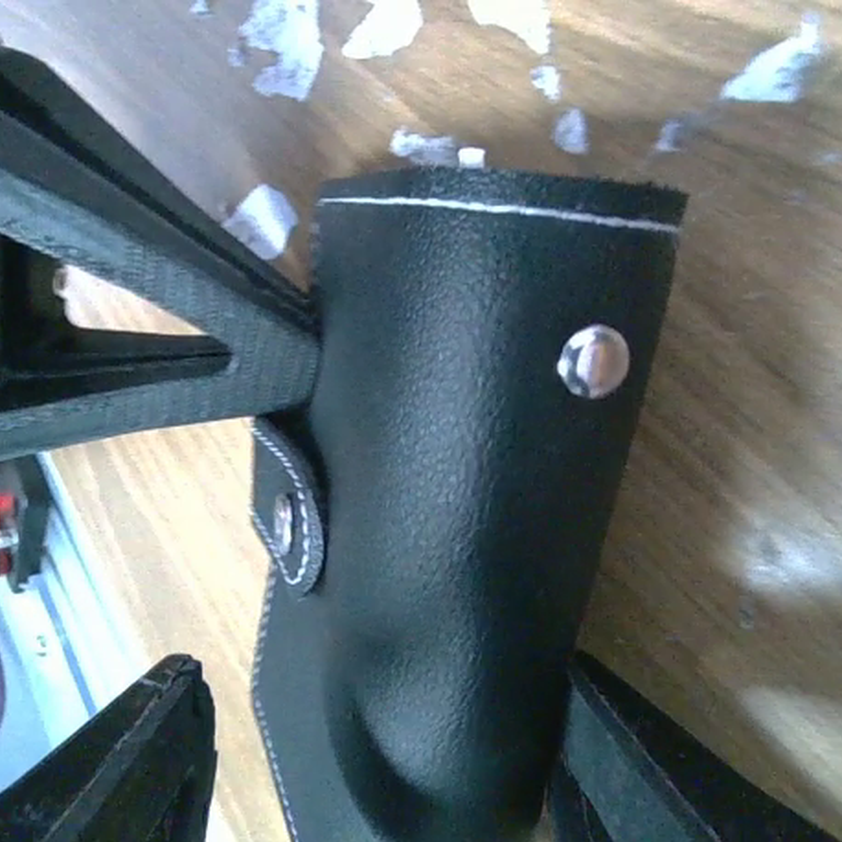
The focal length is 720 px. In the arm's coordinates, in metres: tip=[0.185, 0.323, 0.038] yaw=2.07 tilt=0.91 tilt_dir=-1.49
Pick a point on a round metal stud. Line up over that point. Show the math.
Round metal stud: at (596, 361)
Where the gripper would land: (377, 691)
Error right in the picture ≈ 0.028 m
Error up in the picture ≈ 0.044 m
Picture right, in the arm's axes = (cos(yaw), sin(yaw)) = (cos(2.07), sin(2.07)) = (-0.479, 0.878)
Picture up, in the arm's axes = (-sin(yaw), cos(yaw)) = (-0.878, -0.479)
Move = error right * picture right + error up * picture up = 0.028 * (-0.479, 0.878) + 0.044 * (-0.878, -0.479) = (-0.052, 0.004) m
New position = tip + move = (0.185, 0.323) + (-0.052, 0.004) = (0.133, 0.327) m
Distance to move = sqrt((-0.052)^2 + 0.004^2) = 0.052 m
Lined up before the move (within 0.02 m)? 0.052 >= 0.02, so no
